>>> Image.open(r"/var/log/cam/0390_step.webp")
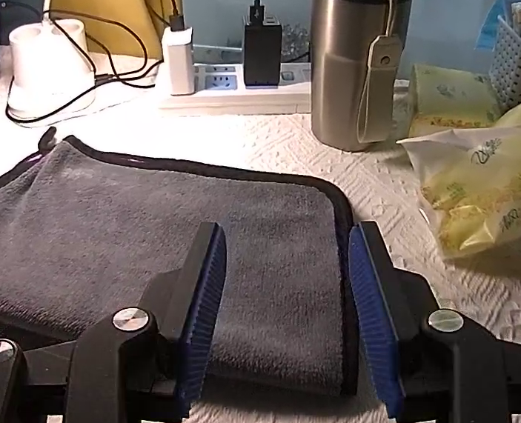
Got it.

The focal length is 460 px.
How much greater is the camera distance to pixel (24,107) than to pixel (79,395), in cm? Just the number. 38
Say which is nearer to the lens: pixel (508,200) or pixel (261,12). pixel (508,200)
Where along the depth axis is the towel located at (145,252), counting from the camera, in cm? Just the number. 32
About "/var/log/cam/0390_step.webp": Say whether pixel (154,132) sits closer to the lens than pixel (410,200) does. no
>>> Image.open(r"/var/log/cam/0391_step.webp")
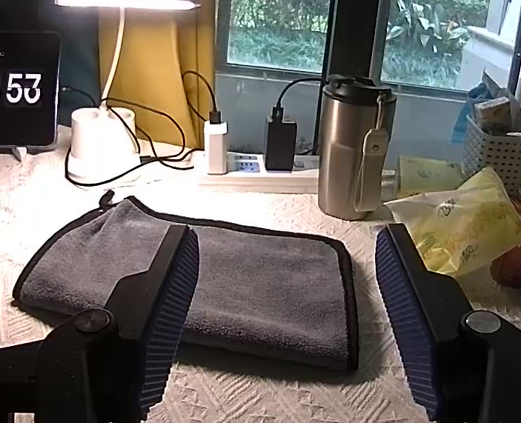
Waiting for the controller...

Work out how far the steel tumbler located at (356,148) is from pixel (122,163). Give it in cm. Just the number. 32
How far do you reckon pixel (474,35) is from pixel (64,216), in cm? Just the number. 223
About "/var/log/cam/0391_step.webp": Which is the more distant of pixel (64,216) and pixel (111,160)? pixel (111,160)
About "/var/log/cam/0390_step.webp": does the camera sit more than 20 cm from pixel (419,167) yes
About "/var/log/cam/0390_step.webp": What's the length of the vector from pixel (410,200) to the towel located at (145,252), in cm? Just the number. 22
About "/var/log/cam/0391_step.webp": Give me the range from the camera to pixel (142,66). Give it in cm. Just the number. 59
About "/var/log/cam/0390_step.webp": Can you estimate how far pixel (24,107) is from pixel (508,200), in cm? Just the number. 47
